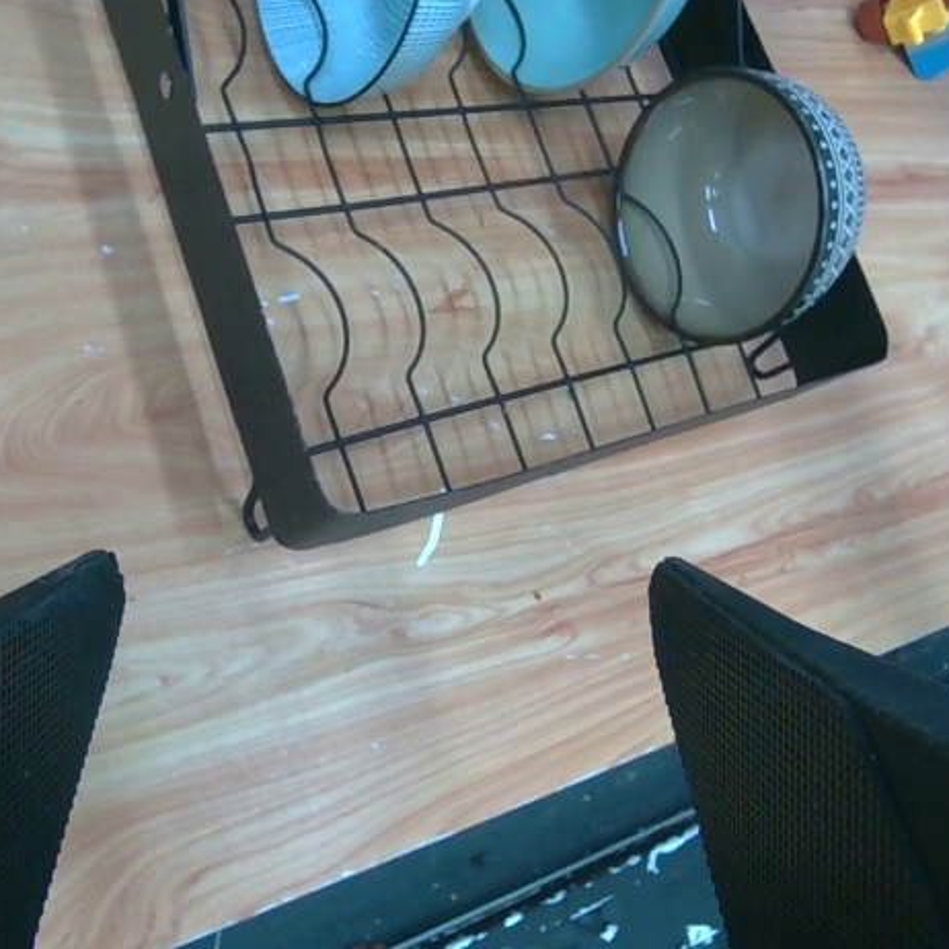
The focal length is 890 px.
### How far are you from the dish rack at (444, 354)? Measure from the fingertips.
234 millimeters

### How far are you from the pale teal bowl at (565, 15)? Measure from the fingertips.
348 millimeters

